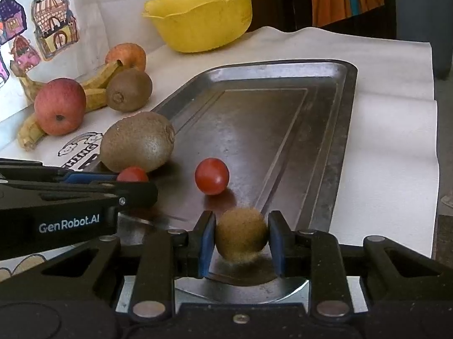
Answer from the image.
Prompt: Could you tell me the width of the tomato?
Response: about 25 millimeters

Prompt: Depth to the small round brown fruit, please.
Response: about 127 millimeters

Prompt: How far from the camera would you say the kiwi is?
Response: about 226 millimeters

